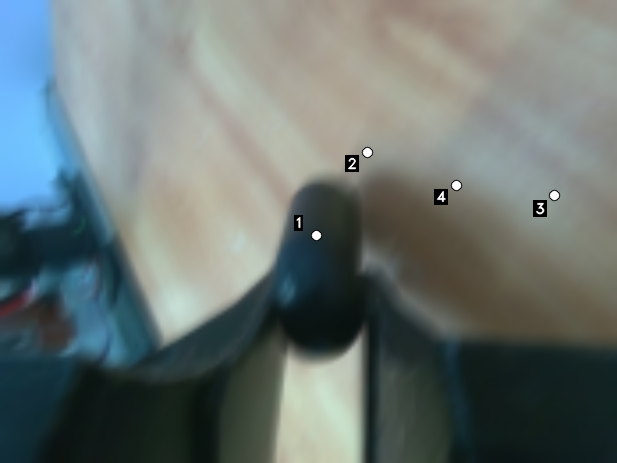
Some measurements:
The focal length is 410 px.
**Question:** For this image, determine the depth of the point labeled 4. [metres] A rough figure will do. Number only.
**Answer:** 0.12

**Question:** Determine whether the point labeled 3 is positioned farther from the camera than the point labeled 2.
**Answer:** no

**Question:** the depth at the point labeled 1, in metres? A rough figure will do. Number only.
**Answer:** 0.11

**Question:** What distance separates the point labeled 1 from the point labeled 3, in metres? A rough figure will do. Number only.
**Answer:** 0.06

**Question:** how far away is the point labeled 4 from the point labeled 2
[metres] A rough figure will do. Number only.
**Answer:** 0.04

